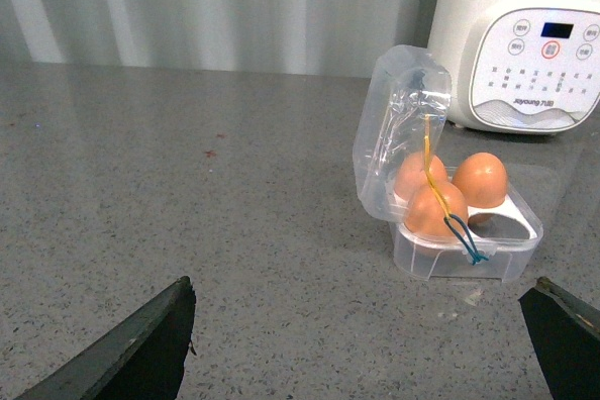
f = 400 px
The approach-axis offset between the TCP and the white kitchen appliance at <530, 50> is 378mm.
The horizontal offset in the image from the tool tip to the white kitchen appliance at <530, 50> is 215mm right.
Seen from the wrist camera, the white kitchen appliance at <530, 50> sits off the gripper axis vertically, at 1mm up.
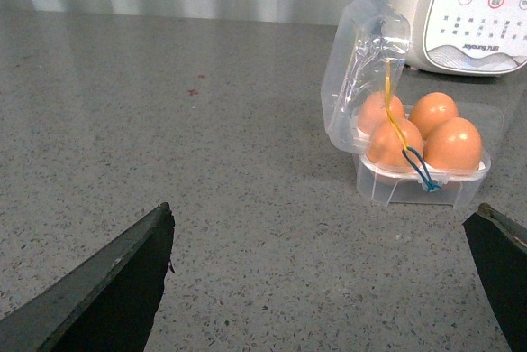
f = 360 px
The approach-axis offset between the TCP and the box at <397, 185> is 132mm.
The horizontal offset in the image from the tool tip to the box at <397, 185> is 71mm right.
